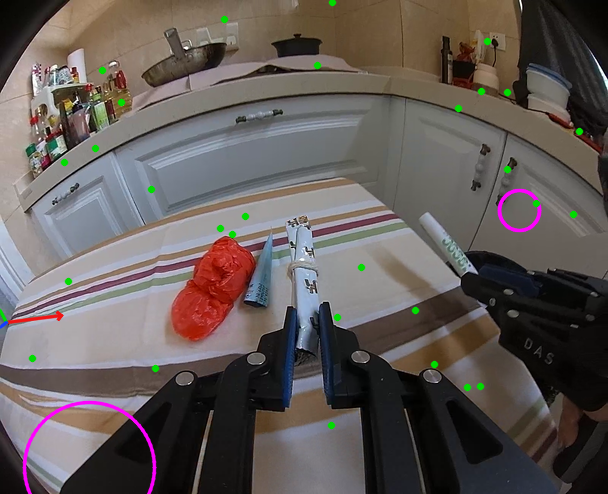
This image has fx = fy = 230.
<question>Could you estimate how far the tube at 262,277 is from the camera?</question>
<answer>19.3cm</answer>
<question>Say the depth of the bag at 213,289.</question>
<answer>16.4cm</answer>
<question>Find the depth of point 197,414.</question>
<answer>5.6cm</answer>
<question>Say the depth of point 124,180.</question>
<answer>44.7cm</answer>
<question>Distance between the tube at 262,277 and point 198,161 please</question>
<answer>48.0cm</answer>
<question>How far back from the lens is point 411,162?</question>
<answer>62.3cm</answer>
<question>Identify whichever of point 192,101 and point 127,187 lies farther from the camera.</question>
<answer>point 127,187</answer>
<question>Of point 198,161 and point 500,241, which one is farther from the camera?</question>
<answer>point 198,161</answer>
